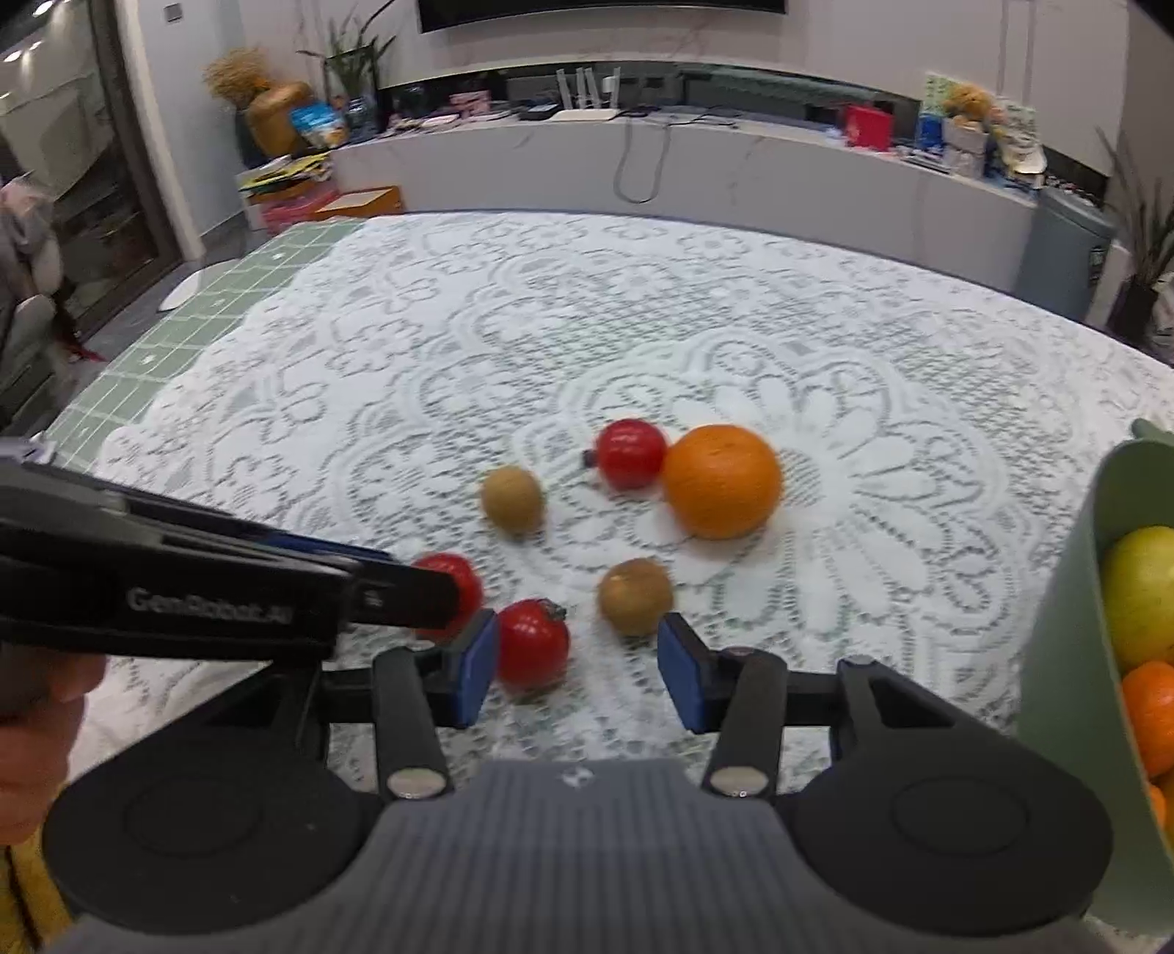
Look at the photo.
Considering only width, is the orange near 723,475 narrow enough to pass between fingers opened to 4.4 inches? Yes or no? yes
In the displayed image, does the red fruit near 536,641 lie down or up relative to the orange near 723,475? down
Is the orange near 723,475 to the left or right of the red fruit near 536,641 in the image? right
